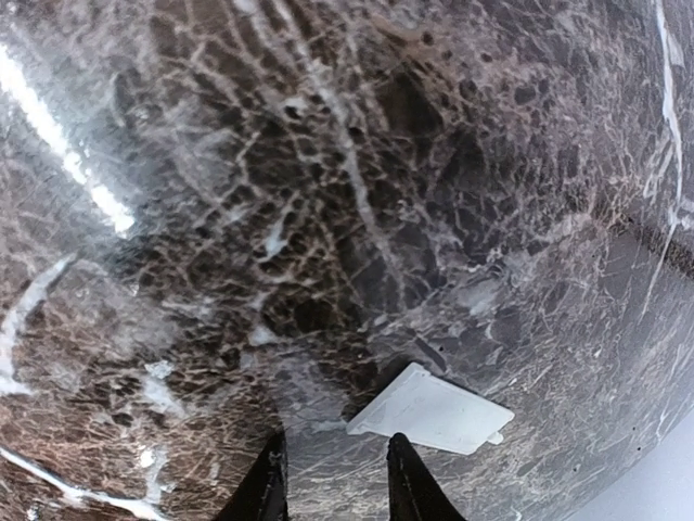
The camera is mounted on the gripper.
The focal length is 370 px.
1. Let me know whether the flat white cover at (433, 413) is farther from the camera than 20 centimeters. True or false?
false
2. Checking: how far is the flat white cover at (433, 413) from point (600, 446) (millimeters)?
~187 millimeters
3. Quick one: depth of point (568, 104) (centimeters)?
6.6 centimeters, roughly.
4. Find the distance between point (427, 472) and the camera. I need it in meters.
0.071 meters.
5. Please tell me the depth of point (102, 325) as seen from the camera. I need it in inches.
2.6 inches from the camera.
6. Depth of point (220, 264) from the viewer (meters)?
It's roughly 0.066 meters from the lens.
